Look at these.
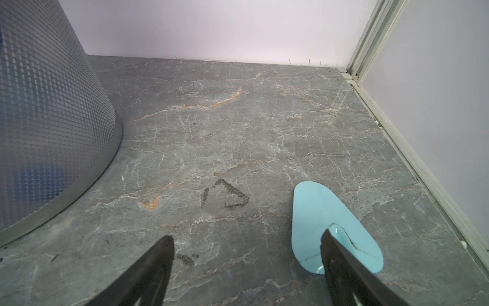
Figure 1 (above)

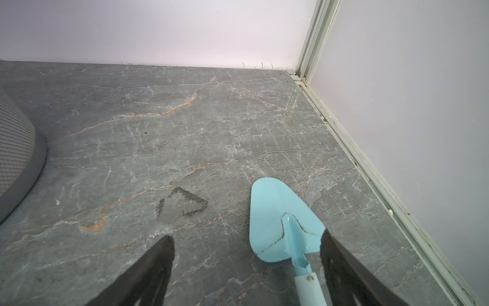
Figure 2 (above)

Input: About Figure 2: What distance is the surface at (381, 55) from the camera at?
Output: 281mm
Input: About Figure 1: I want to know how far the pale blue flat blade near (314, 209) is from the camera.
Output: 164mm
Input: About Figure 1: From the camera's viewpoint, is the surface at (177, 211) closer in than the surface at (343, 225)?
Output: no
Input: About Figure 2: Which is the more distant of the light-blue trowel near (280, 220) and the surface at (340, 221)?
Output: the surface at (340, 221)
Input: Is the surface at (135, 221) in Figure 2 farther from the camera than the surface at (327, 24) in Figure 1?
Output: no
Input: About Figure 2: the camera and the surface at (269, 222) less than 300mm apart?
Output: yes
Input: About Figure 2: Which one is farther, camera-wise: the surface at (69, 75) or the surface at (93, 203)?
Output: the surface at (69, 75)
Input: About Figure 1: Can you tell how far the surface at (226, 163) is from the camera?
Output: 211mm
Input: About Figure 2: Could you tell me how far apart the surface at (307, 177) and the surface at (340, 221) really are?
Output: 58mm
